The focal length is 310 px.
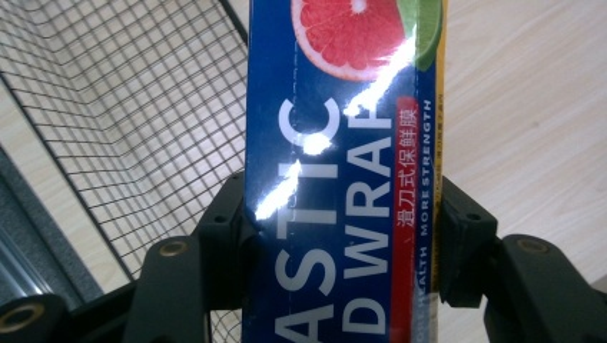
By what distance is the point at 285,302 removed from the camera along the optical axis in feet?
0.234

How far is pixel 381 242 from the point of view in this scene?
2.72 inches

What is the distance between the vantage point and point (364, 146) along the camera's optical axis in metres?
0.070

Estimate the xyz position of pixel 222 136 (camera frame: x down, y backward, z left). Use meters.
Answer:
(-0.031, -0.269, 0.070)

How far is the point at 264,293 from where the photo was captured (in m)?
0.072

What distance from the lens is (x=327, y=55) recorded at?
0.231ft

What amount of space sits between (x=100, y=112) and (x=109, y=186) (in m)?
0.065

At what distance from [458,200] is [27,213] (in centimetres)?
120.3

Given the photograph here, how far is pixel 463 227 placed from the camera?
0.068 m

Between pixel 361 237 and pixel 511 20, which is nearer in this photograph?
pixel 361 237

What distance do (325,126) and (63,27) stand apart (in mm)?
306

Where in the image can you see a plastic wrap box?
(344,172)

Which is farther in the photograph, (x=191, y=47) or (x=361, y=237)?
(x=191, y=47)

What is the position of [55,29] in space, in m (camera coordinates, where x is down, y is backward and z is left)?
(-0.122, -0.263, 0.212)

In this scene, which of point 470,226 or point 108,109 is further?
point 108,109

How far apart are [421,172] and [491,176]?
0.814 feet

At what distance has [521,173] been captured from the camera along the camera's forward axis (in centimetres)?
27.4

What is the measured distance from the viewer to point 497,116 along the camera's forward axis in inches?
10.70
